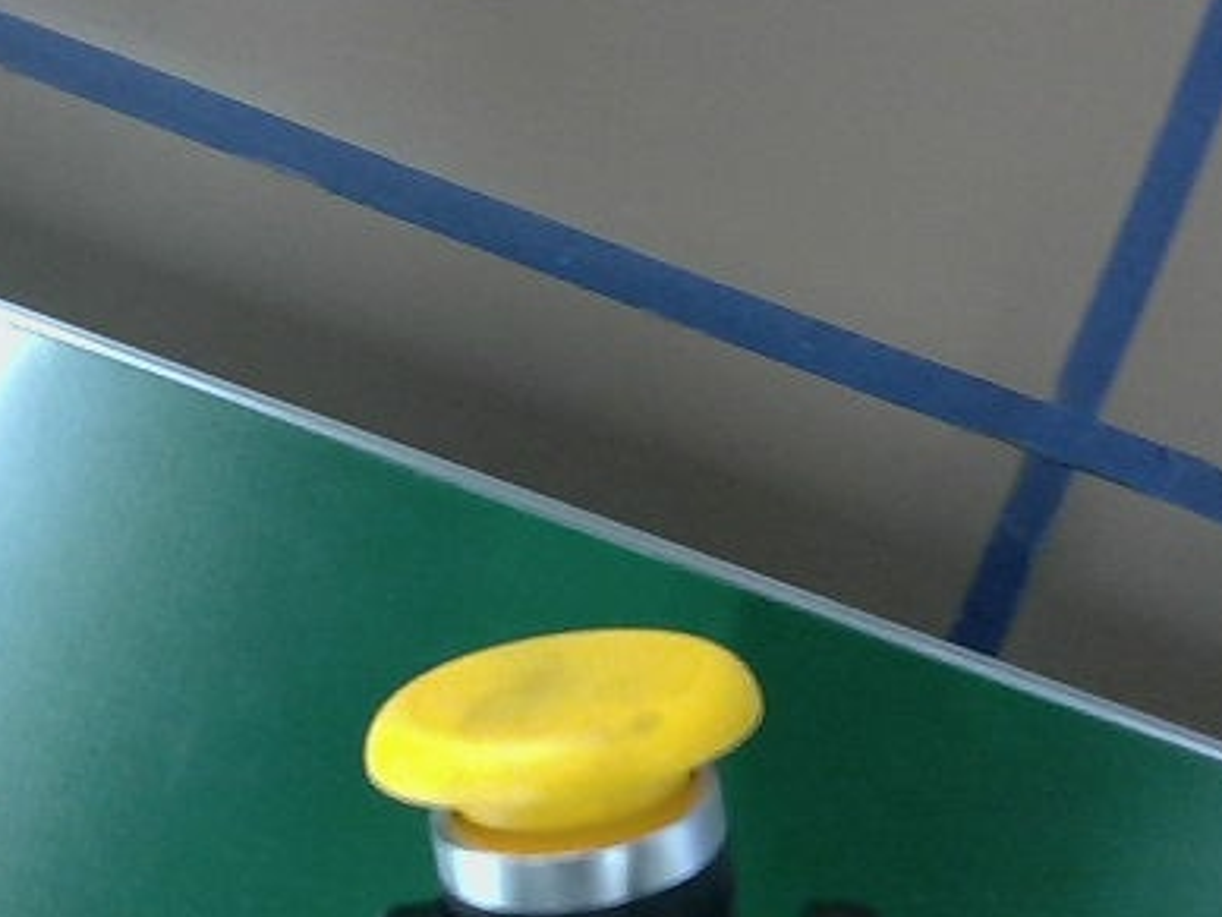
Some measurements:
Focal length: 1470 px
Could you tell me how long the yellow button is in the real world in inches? About 1.6 inches.
